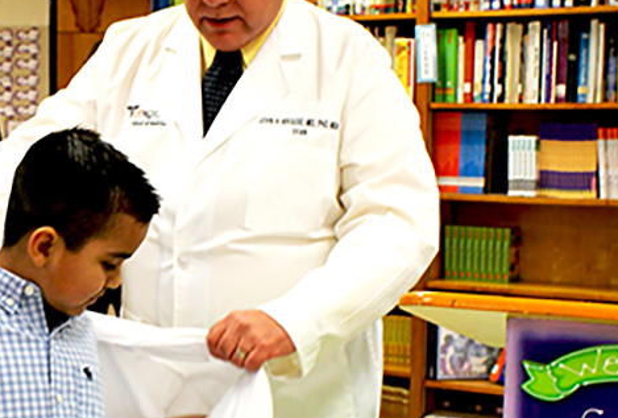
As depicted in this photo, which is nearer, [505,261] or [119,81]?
[119,81]

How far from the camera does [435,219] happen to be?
1671mm

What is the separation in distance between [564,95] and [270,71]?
8.64ft

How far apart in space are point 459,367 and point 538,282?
1.58 ft

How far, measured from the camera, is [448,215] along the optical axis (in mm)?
4562

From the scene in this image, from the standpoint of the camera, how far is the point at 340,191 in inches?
68.4

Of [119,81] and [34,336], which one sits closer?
[34,336]

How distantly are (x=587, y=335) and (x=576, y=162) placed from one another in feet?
8.11

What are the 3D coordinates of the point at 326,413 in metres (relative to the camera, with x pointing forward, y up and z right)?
(1.71, -0.32, 0.03)

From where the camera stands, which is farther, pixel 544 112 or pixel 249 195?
pixel 544 112

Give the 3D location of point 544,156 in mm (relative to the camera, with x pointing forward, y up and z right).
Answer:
(4239, 193, 876)

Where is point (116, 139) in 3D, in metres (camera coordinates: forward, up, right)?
(1.80, 0.12, -0.32)

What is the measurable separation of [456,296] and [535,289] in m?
2.50

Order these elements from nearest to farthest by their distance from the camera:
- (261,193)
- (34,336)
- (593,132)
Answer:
(34,336)
(261,193)
(593,132)

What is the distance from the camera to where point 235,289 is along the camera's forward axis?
169 cm

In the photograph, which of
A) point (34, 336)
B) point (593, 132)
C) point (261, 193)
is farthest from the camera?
point (593, 132)

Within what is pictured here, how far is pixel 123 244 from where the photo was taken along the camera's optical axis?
4.48 feet

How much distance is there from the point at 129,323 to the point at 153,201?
9.1 inches

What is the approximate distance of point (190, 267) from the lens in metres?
1.69

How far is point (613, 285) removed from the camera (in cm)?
439

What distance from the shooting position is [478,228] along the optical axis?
439 centimetres

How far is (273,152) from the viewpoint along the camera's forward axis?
1.68m

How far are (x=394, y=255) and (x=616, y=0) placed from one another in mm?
2770
